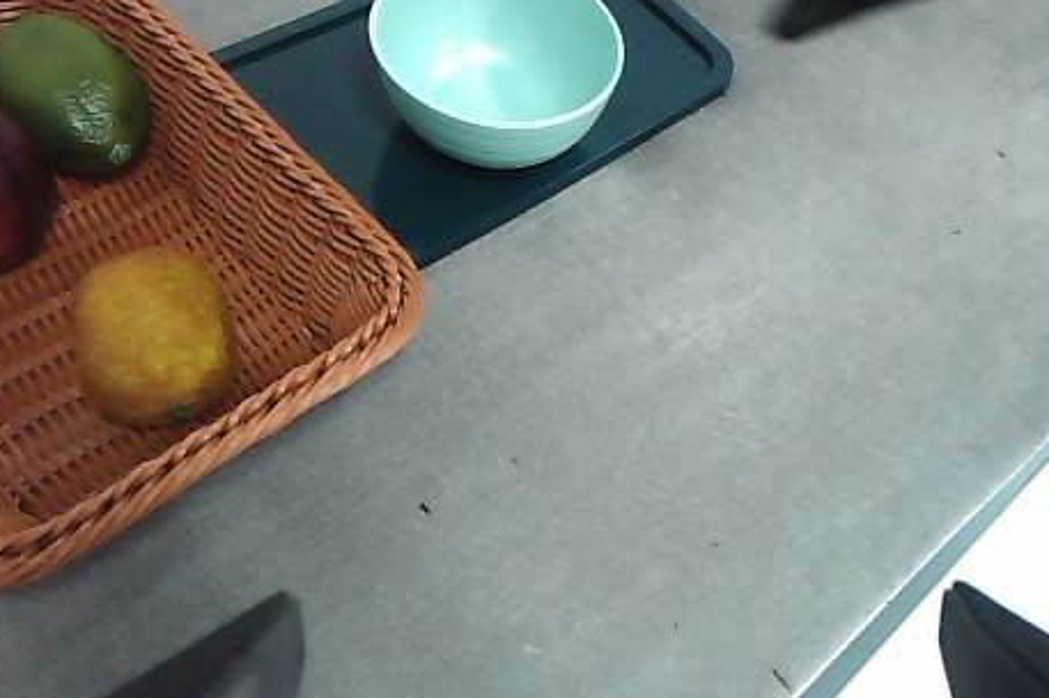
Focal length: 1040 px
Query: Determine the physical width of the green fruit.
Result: 4.8 cm
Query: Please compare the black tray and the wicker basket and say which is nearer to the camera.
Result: the wicker basket
